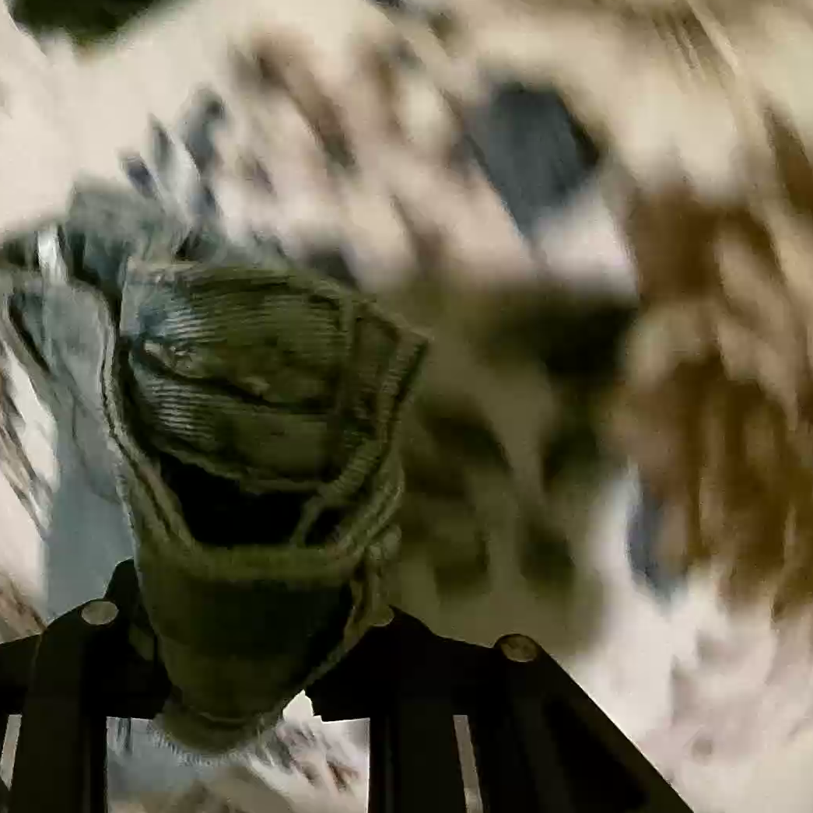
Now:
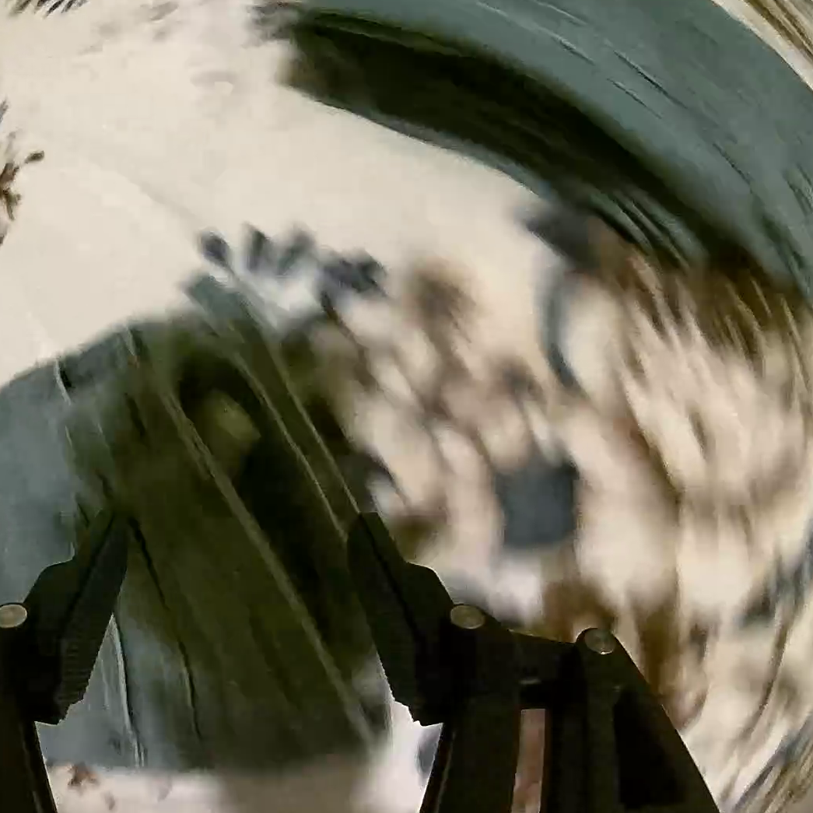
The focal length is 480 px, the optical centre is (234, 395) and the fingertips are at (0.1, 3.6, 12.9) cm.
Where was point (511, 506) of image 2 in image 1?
[493, 166]
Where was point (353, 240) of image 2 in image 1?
[181, 93]
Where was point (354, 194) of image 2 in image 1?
[164, 68]
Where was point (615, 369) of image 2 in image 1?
out of view
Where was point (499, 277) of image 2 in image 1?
[305, 2]
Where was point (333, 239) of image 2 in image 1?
[170, 108]
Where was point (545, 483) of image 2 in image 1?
[496, 121]
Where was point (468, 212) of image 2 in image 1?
out of view
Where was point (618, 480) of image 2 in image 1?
[590, 55]
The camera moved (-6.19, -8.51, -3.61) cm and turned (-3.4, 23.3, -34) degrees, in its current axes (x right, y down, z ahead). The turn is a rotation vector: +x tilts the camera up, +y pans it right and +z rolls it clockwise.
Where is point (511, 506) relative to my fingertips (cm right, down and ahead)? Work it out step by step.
In image 1: (493, 166)
Lens distortion: too large to triangulate
Depth ≈ 18.2 cm
Right of the camera ≈ 12.2 cm
Down from the camera ≈ 4.9 cm
Offset = (right, down, depth) − fingertips = (12.2, 4.9, 18.2) − (0.1, 3.6, 12.9) = (12.1, 1.3, 5.3) cm
Would the fingertips close on that exact spot? no
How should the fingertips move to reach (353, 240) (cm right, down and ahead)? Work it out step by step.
In image 1: (181, 93)
Lens distortion: too large to triangulate
Depth ≈ 20.5 cm
Right of the camera ≈ 5.4 cm
Down from the camera ≈ -7.1 cm
Offset = (right, down, depth) − fingertips = (5.4, -7.1, 20.5) − (0.1, 3.6, 12.9) = (5.3, -10.7, 7.6) cm
Would the fingertips close on that exact spot? no
